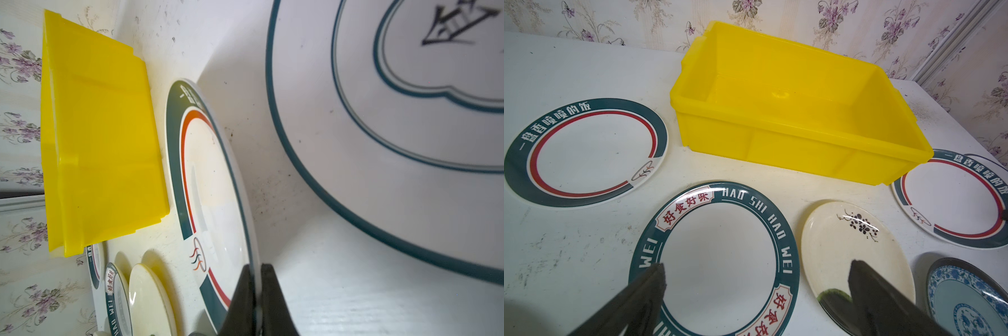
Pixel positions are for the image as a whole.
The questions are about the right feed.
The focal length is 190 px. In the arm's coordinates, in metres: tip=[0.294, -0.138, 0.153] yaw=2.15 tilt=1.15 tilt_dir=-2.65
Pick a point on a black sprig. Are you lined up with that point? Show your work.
Black sprig: at (862, 225)
Where the gripper would land, going straight down: (732, 302)
Offset right in the image ≈ 0.188 m
Offset up in the image ≈ 0.091 m
Image right, in the arm's axes = (cos(yaw), sin(yaw)) = (cos(2.15), sin(2.15)) = (-0.547, 0.837)
Image up, in the arm's axes = (-sin(yaw), cos(yaw)) = (-0.837, -0.547)
Move = offset right × image right + offset up × image up = 0.188 × (-0.547, 0.837) + 0.091 × (-0.837, -0.547) = (-0.179, 0.108) m
Target = tip + move = (0.294, -0.138) + (-0.179, 0.108) = (0.115, -0.030) m
Length of the move = √((-0.179)² + 0.108²) = 0.209 m
Lined up (within 0.02 m)? 0.209 ≥ 0.02, so no
